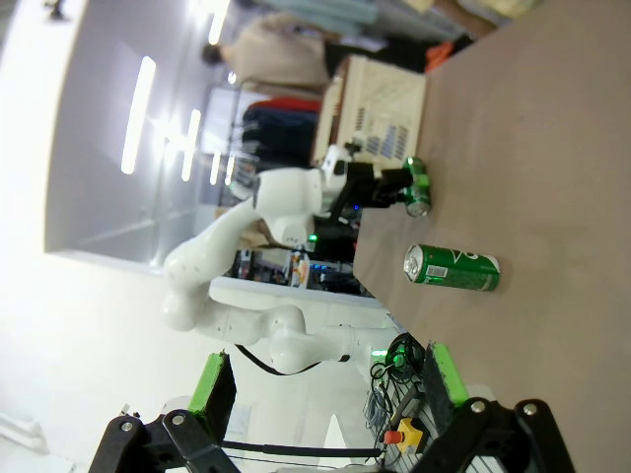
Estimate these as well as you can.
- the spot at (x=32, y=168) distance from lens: 1.56 m
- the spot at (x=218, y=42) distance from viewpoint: 2.27 m
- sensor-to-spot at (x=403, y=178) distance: 0.70 m
